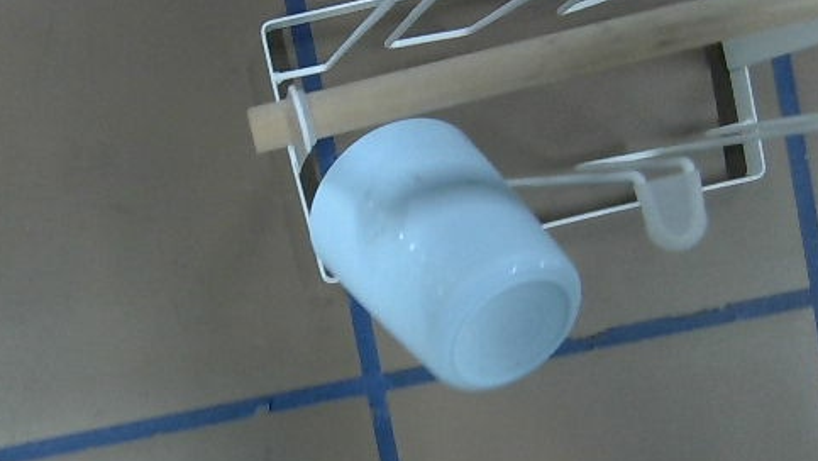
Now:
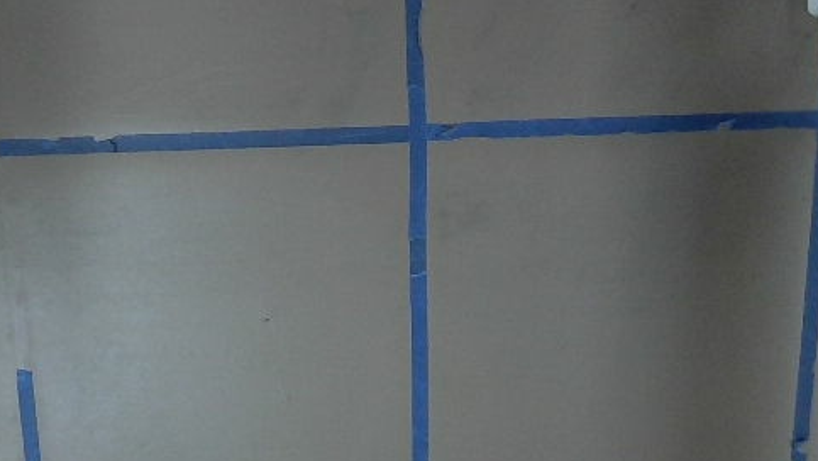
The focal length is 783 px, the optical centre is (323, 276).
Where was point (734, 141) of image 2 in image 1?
[278, 424]
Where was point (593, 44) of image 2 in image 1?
[97, 349]
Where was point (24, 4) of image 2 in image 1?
out of view
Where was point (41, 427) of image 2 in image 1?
out of view
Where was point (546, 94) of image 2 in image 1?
[58, 408]
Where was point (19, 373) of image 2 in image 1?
out of view
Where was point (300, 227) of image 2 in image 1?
out of view
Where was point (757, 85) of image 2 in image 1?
[288, 361]
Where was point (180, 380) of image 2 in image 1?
out of view
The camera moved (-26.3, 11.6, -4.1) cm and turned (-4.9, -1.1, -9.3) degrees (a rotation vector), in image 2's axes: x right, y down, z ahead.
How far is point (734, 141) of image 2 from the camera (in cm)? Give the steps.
In image 1: (278, 424)
Lens distortion: small
Without the rotation = (278, 424) rotated by (4.9, 1.1, 9.3) degrees = (276, 348)
Parallax in x = 276 - 734 = -458 px
Pixels from centre = 276 - 323 = -47 px
Depth = (focal length * move right - pixels from centre * move ahead) / parallax = (783 * (-26.3) - (-47) * (-4.1)) / (-458) = (-20592.9 - 192.7) / (-458) = -20785.6 / (-458) = 45.4 cm
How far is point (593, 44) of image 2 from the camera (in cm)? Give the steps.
In image 1: (97, 349)
Lens distortion: small
Without the rotation = (97, 349) rotated by (4.9, 1.1, 9.3) degrees = (110, 246)
Parallax in x = 110 - 593 = -483 px
Pixels from centre = 110 - 323 = -213 px
Depth = (focal length * move right - pixels from centre * move ahead) / parallax = (783 * (-26.3) - (-213) * (-4.1)) / (-483) = (-20592.9 - 873.3) / (-483) = -21466.2 / (-483) = 44.4 cm
